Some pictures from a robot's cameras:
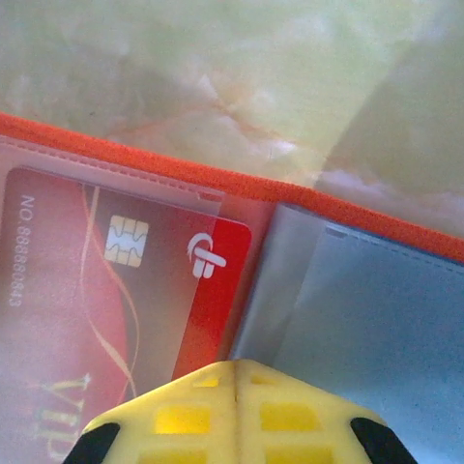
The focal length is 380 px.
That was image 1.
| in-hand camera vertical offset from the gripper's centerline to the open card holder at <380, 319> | up 2.3 cm |
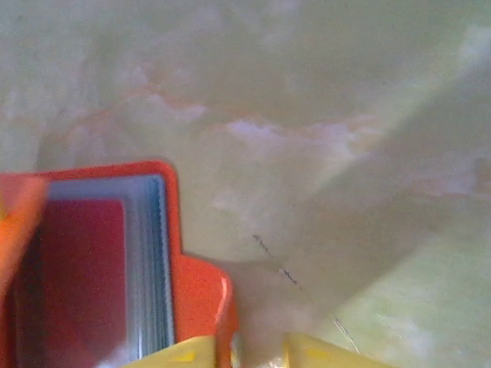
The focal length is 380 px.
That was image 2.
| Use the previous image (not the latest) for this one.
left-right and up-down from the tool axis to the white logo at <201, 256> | left 0.8 cm, up 3.0 cm |
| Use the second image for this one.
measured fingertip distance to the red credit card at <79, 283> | 7.1 cm |
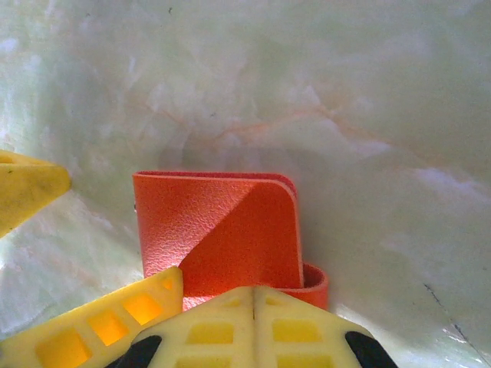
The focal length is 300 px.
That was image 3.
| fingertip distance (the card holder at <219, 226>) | 2.6 cm |
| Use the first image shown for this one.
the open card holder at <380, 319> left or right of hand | right |
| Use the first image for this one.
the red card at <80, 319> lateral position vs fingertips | left 3.9 cm |
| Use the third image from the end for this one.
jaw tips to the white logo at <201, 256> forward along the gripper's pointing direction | 0.8 cm |
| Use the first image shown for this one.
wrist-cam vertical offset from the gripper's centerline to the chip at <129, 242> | up 3.3 cm |
